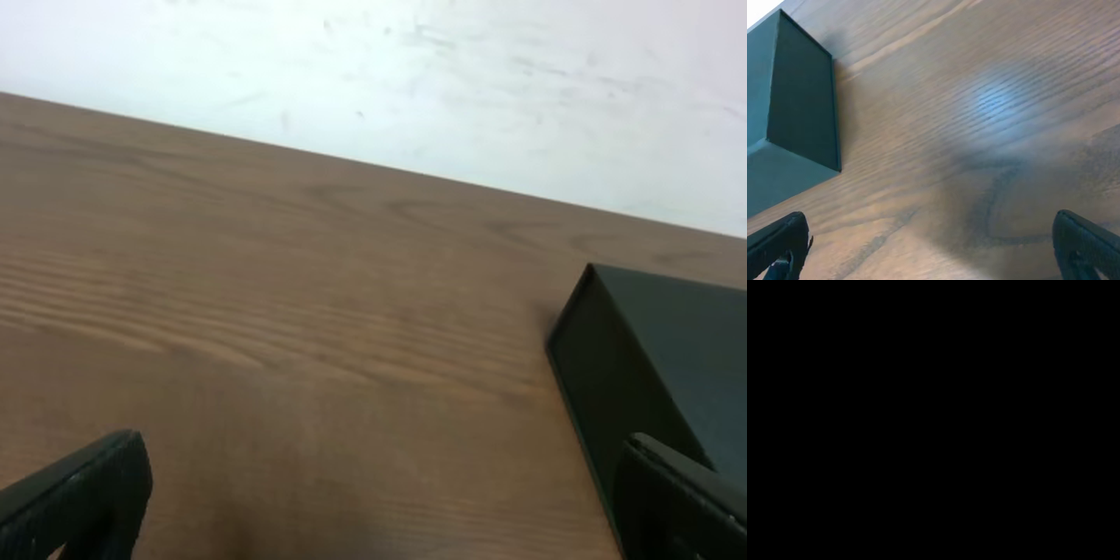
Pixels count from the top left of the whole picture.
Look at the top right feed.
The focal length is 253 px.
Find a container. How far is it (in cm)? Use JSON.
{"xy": [750, 133], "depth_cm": 19.4}
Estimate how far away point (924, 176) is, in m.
0.206
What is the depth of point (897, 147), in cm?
23.1
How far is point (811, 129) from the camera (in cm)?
23.5
